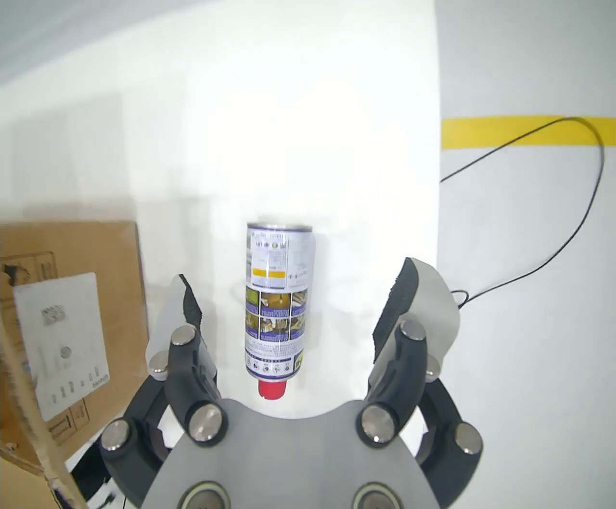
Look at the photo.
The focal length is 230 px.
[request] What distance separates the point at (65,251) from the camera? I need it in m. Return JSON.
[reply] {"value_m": 0.216}
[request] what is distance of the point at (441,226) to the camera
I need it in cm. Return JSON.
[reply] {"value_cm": 76.1}
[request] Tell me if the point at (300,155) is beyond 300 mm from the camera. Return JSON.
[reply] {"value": false}
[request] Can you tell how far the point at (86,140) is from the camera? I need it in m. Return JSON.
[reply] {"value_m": 0.286}
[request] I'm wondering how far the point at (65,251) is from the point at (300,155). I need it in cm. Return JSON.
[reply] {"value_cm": 25.2}
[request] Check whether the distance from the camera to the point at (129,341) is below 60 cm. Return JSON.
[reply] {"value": true}
